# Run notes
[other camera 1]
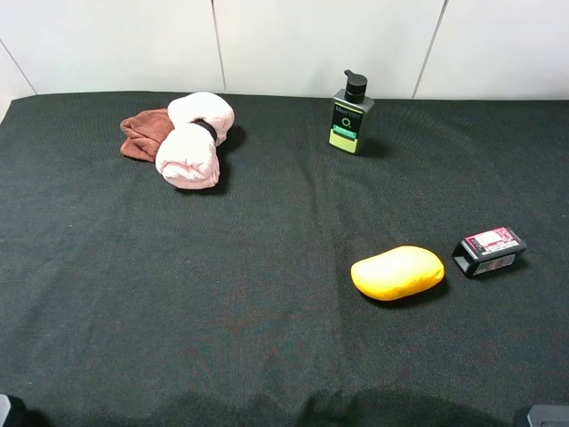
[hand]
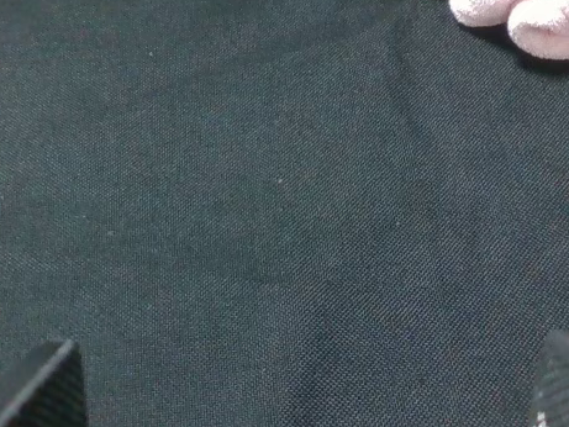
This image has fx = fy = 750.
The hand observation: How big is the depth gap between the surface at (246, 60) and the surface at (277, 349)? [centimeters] 10.1 centimeters
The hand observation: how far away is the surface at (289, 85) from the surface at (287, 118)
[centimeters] 2.5 centimeters
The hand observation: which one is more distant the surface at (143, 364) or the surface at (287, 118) the surface at (287, 118)
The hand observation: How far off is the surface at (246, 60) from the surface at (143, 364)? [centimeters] 20.4 centimeters
